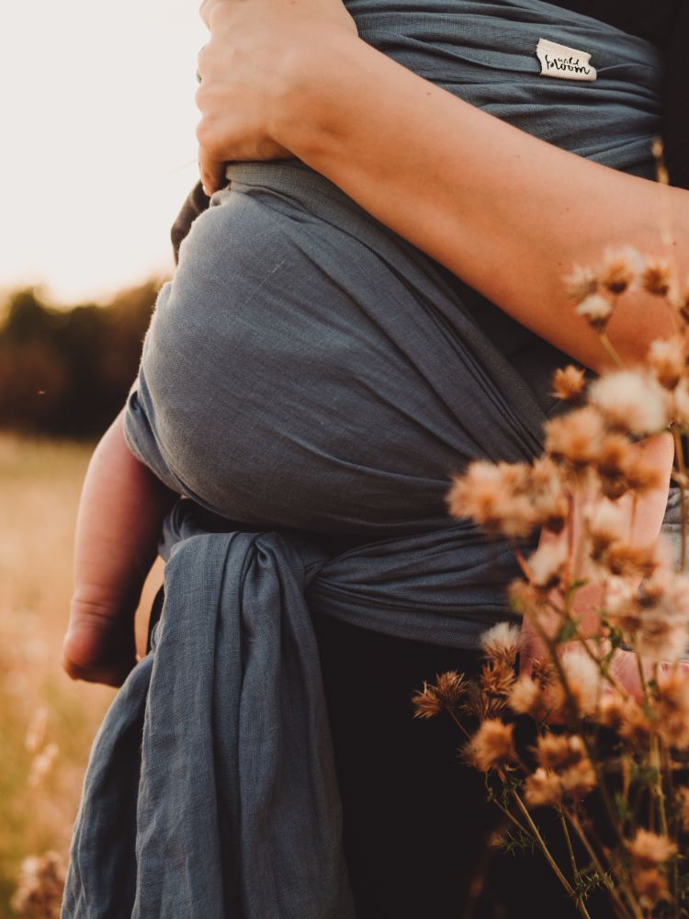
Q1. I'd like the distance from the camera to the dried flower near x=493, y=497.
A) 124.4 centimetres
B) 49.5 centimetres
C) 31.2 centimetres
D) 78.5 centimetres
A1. B

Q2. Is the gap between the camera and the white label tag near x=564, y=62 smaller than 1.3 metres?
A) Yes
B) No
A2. A

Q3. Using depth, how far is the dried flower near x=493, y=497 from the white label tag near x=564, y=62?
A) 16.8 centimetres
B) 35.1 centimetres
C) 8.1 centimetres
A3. B

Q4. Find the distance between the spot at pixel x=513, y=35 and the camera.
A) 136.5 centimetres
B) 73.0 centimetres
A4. B

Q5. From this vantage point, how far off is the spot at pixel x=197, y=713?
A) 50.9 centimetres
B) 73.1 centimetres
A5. B

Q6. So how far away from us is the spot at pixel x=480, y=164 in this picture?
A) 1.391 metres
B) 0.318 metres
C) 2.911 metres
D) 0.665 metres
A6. D

